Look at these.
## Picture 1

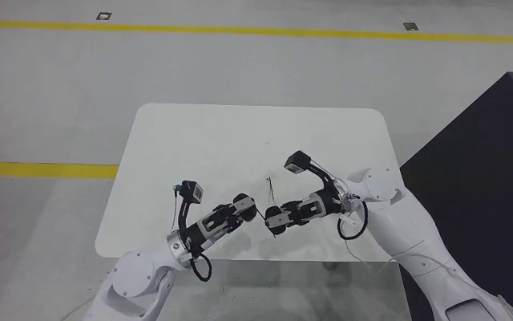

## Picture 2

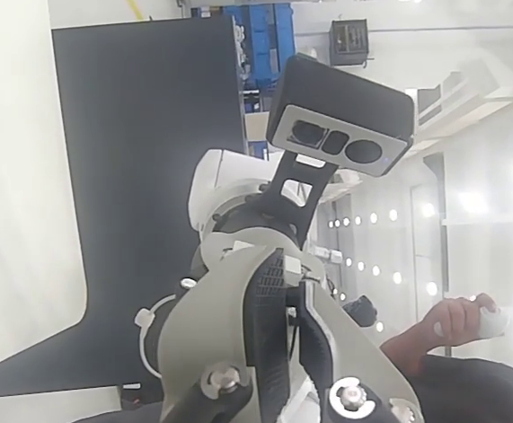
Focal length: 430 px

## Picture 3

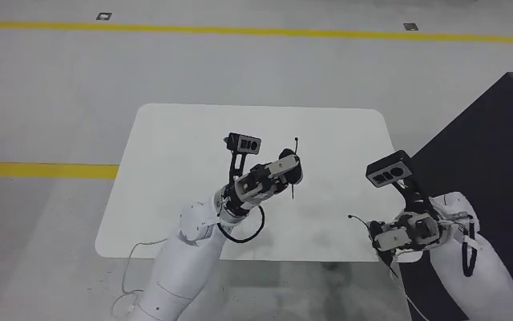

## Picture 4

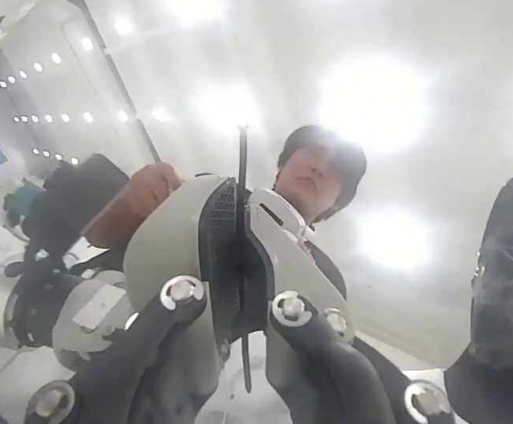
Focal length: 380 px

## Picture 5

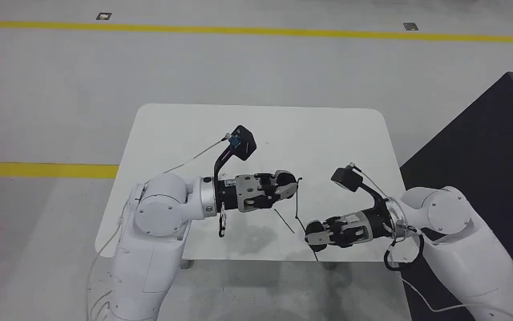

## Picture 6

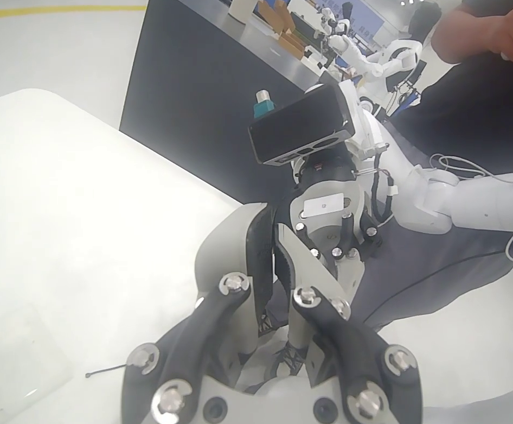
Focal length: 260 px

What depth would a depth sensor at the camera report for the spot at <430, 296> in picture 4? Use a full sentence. From the look of it, the spot at <430, 296> in picture 4 is 4517 mm from the camera.
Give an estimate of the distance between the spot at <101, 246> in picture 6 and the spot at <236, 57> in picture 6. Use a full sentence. The real-world distance between the spot at <101, 246> in picture 6 and the spot at <236, 57> in picture 6 is approximately 587 mm.
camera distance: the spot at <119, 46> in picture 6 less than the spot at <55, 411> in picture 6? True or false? false
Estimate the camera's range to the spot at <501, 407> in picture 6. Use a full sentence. The spot at <501, 407> in picture 6 appears at a camera distance of 267 mm.
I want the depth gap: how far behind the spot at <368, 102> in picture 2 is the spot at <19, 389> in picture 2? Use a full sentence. The difference in camera distance, the spot at <19, 389> in picture 2 minus the spot at <368, 102> in picture 2, is 677 mm.
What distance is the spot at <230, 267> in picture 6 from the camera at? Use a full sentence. The spot at <230, 267> in picture 6 lies at roughly 110 mm from the camera.
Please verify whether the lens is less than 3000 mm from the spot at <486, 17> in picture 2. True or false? false
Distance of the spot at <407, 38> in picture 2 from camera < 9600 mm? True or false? true
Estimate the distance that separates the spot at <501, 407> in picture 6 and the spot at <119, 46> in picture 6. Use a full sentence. The Euclidean distance from the spot at <501, 407> in picture 6 to the spot at <119, 46> in picture 6 measures 2996 mm.
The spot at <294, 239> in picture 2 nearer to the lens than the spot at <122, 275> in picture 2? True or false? true
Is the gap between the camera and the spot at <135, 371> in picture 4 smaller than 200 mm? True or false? true
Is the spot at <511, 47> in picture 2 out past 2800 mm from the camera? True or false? true
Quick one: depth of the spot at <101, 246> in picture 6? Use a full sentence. In camera coordinates, the spot at <101, 246> in picture 6 has a depth of 423 mm.
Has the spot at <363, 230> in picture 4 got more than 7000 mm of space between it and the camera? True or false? false
